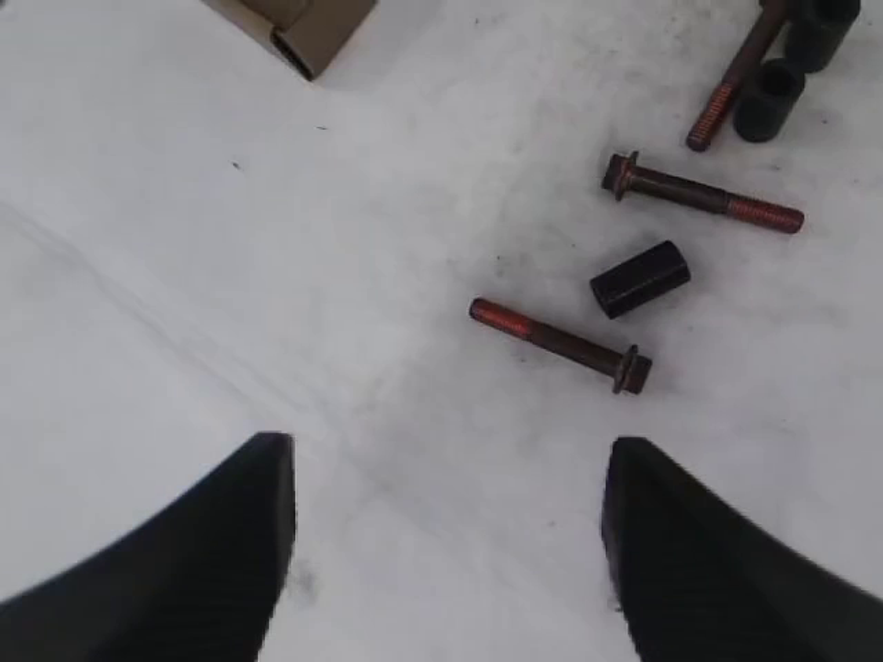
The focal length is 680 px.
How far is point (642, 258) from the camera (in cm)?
25.9
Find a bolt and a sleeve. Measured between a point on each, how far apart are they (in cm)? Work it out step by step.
Bolt: pixel (559, 344), depth ≈ 26.7 cm
Sleeve: pixel (642, 279), depth ≈ 25.7 cm
Difference across the image ≈ 3.9 cm
Depth difference = 26.7 − 25.7 = 1.0 cm
Distance = √(difference across the image² + depth difference²) = √(3.9² + 1.0²) = 4.0 cm
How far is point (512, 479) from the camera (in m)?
0.269
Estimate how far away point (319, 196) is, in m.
0.307
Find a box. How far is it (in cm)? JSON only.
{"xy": [297, 28], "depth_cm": 28.4}
